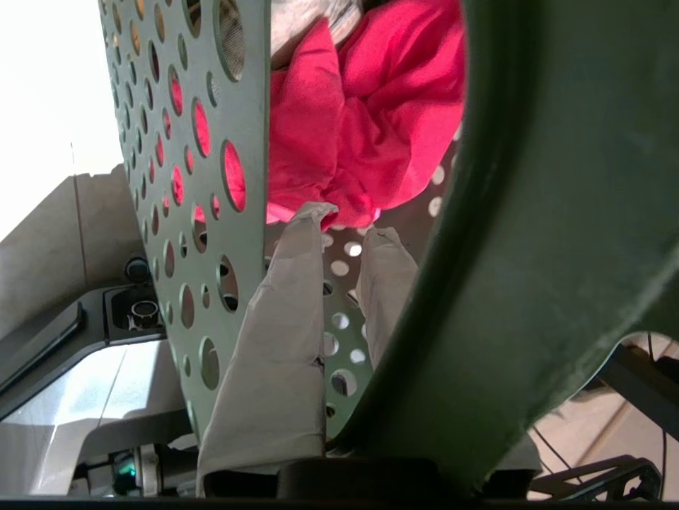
Out of point (66, 151) and point (110, 322), which one is the farther away?

Point (66, 151).

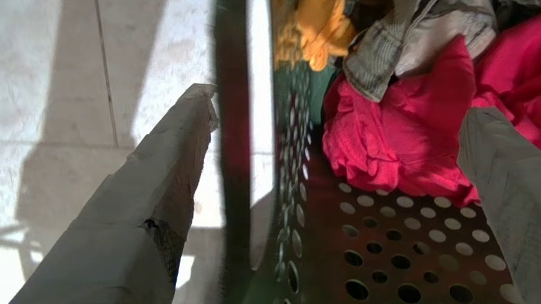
Out of the laundry basket at (401, 255) and point (96, 116), which one is the farther away?

Point (96, 116).

